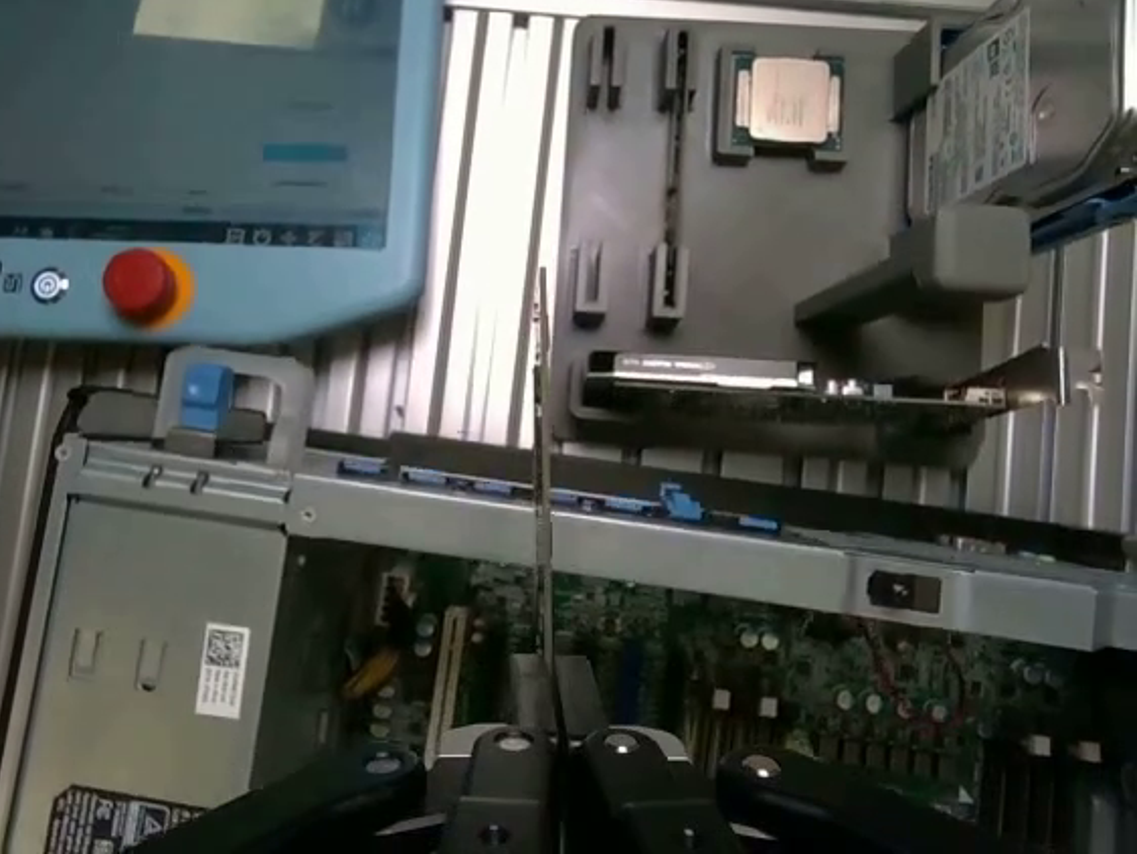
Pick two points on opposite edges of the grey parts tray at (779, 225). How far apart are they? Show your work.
Real span ~ 21.7 cm
Edges: (763, 453), (785, 26)
Span in the image = sqrt((785 - 763)**2 + (453 - 26)**2) = 428 px
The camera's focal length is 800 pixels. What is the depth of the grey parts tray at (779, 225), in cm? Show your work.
Depth = focal length * real span / span in the image = 800 * 21.7 / 428 = 40.6 cm
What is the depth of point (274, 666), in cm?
23.3
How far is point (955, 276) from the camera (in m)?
0.252
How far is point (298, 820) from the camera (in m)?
0.087
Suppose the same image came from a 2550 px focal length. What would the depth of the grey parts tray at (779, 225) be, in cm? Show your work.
Depth = focal length * real span / span in the image = 2550 * 21.7 / 428 = 129.3 cm
